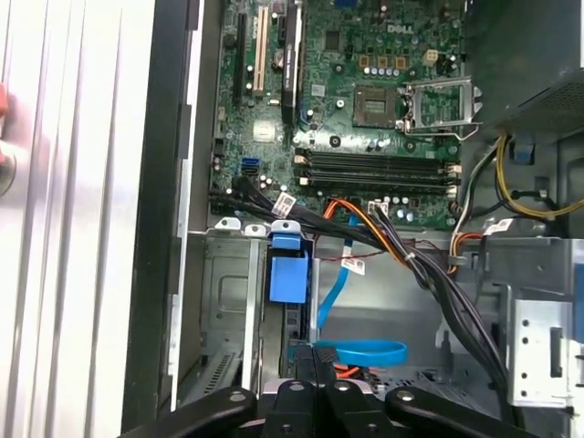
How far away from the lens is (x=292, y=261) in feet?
0.697

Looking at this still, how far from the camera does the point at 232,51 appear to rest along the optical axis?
1.193 feet

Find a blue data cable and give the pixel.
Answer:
[359,349]

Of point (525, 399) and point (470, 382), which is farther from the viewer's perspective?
point (470, 382)

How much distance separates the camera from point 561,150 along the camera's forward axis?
0.367 metres

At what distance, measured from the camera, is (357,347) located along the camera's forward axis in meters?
0.214

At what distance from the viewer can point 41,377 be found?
36.2cm

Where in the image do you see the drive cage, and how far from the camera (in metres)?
[227, 310], 0.363 metres

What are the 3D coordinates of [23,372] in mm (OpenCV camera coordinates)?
(-270, 151, 362)

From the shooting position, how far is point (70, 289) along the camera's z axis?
1.209ft

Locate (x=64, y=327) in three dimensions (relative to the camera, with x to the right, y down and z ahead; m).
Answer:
(-0.230, 0.106, 0.366)

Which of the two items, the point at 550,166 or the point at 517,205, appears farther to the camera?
the point at 550,166

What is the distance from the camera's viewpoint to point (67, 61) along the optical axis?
382 mm

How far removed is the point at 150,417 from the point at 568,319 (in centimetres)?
24.2

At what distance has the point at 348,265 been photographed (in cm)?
30.4

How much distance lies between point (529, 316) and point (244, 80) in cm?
30.7

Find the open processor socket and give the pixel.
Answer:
(437, 104)

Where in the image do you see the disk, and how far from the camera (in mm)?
(289,278), 212 mm

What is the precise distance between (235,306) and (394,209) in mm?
184

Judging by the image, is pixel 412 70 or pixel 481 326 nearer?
pixel 481 326

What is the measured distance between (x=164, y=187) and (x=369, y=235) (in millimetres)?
176
